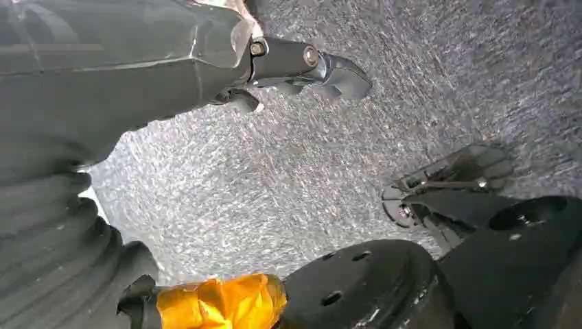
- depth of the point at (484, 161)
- Approximately 218 mm.
